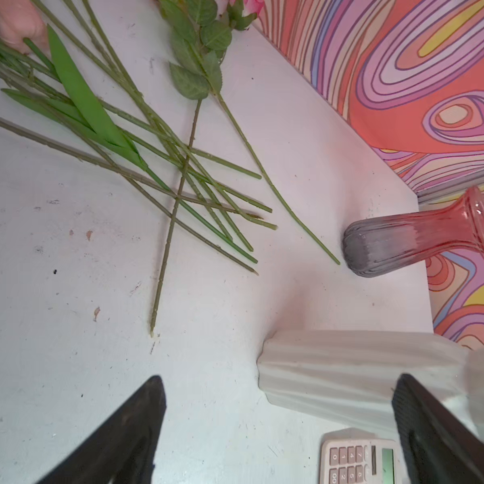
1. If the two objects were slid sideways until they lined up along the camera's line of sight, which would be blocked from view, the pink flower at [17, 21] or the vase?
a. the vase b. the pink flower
a
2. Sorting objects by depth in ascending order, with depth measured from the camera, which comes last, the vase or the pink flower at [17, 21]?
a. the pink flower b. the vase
b
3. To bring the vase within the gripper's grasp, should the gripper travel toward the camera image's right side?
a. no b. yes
b
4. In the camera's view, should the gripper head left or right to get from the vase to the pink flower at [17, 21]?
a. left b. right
a
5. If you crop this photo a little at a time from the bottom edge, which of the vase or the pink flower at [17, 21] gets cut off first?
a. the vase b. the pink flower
a
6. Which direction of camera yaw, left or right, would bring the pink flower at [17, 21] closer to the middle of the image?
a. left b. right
a
